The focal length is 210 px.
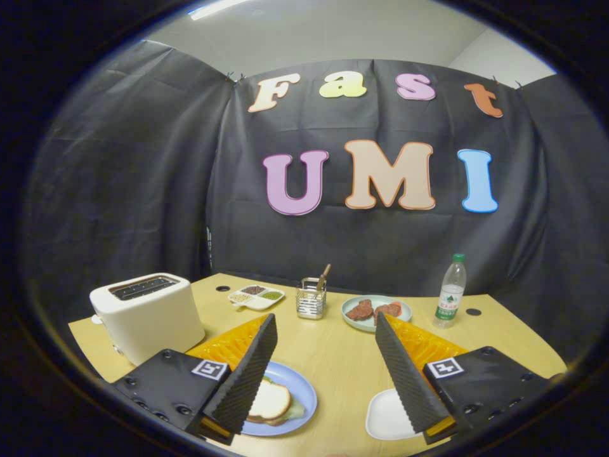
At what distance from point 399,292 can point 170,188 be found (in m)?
1.188

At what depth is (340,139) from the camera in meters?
0.879

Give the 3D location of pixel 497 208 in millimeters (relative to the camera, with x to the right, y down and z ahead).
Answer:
(812, -113, 602)

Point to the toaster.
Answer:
(147, 313)

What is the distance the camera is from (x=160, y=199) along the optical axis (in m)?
0.774

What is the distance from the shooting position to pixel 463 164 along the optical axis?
2.224 ft

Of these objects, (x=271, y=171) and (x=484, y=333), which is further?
(x=271, y=171)

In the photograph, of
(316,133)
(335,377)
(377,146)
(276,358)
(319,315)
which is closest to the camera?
(335,377)

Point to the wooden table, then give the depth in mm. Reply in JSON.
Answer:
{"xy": [339, 362], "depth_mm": 346}

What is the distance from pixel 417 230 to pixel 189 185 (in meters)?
1.111

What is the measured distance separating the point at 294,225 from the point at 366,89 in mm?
907

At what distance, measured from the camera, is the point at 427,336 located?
0.294ft

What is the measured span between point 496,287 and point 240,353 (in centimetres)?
99.4

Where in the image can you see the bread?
(270,402)

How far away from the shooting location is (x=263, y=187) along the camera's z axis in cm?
102.6

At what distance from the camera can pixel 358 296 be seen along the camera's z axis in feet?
2.086

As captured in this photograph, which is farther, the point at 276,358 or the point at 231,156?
the point at 231,156

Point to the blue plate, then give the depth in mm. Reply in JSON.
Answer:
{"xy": [306, 390], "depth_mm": 242}

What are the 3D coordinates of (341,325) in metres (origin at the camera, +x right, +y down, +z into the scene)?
(0.095, 0.305, 0.509)

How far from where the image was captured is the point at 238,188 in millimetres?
1056

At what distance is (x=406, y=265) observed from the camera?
78.8 cm
